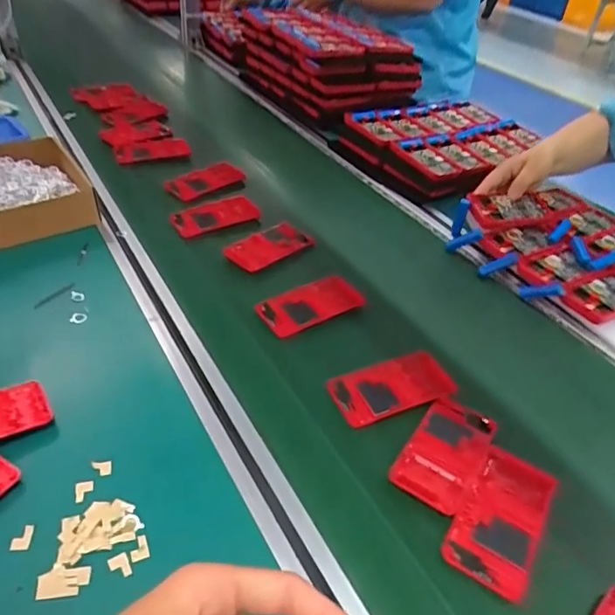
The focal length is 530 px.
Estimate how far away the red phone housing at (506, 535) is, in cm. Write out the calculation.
Opposite edges: (529, 463), (478, 582)
Actual size ≈ 10.6 cm
Apparent size = √((529 - 478)² + (582 - 463)²) = 129 px
Distance from the camera = focal length · actual size / apparent size = 530 · 10.6 / 129 = 43.6 cm
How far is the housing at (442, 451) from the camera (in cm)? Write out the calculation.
Opposite edges: (467, 407), (417, 499)
Actual size ≈ 9.5 cm
Apparent size = √((467 - 417)² + (499 - 407)²) = 105 px
Distance from the camera = focal length · actual size / apparent size = 530 · 9.5 / 105 = 48.0 cm
